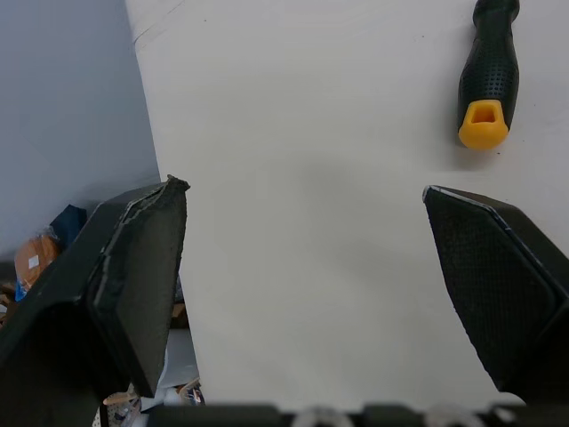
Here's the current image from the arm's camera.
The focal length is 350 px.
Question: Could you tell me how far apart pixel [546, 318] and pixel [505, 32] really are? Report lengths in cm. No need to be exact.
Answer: 17 centimeters

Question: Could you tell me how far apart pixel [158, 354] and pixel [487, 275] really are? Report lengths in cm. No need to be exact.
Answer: 7 centimeters

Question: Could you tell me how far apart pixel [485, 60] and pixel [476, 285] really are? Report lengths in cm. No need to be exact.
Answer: 14 centimeters

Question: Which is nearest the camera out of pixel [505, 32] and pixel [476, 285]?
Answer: Pixel [476, 285]

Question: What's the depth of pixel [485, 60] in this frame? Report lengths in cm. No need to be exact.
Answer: 17 centimeters

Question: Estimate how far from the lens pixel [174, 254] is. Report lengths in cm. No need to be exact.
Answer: 8 centimeters

